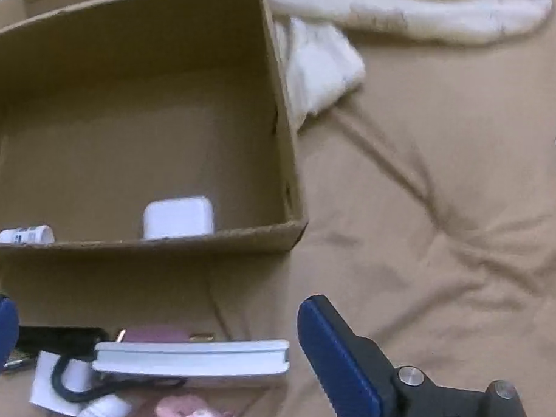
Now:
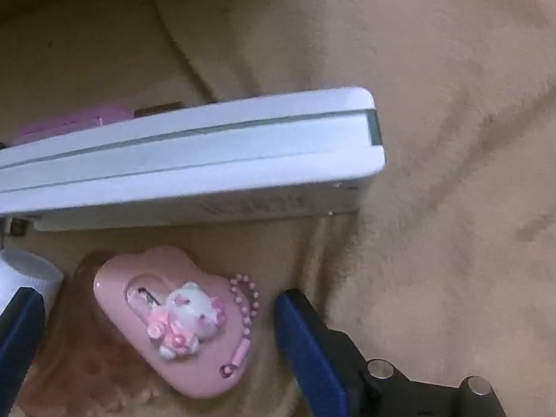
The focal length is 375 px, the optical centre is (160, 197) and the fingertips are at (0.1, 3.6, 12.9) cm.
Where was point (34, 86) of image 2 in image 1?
[130, 303]
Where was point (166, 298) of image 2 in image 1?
[192, 413]
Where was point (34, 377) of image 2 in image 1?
out of view
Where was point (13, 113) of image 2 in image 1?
[109, 310]
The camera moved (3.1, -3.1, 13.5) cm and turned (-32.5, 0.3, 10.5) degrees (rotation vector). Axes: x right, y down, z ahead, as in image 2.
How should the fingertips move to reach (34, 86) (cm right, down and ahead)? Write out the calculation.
Match in image 1: (130, 303)
Lens distortion: too large to triangulate
Depth ≈ 14.1 cm
Right of the camera ≈ -5.1 cm
Down from the camera ≈ -4.5 cm
Offset = (right, down, depth) - fingertips = (-5.1, -4.5, 14.1) - (0.1, 3.6, 12.9) = (-5.2, -8.1, 1.2) cm
If I closed now, would that point be between the fingertips? no
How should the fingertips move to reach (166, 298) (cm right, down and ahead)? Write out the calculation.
Match in image 1: (192, 413)
Lens distortion: too large to triangulate
Depth ≈ 10.8 cm
Right of the camera = (x - centre x) · depth / focal length = (166 - 160) · 10.8 / 375 = 0.2 cm
Down from the camera = (y - centre y) · depth / focal length = (298 - 197) · 10.8 / 375 = 2.9 cm
Offset = (right, down, depth) - fingertips = (0.2, 2.9, 10.8) - (0.1, 3.6, 12.9) = (0.1, -0.7, -2.1) cm
If I closed now, would that point be between the fingertips? maybe
